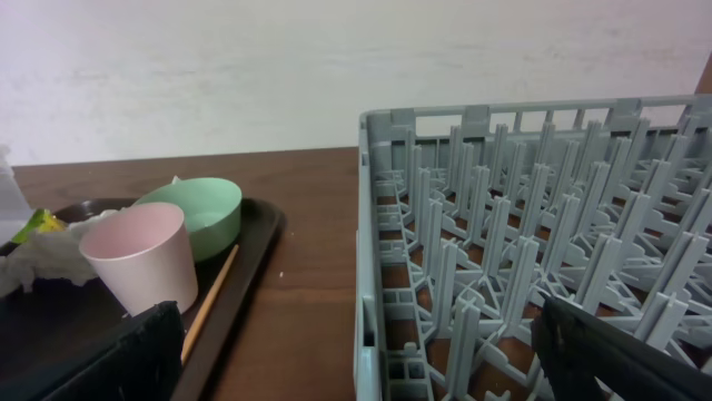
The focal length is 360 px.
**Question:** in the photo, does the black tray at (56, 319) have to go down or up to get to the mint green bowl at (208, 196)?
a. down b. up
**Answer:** b

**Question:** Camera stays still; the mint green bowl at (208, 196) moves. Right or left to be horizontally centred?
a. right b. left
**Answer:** a

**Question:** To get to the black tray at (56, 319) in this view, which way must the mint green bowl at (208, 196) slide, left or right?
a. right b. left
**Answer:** b

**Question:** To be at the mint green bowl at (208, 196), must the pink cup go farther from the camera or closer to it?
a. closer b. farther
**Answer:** b

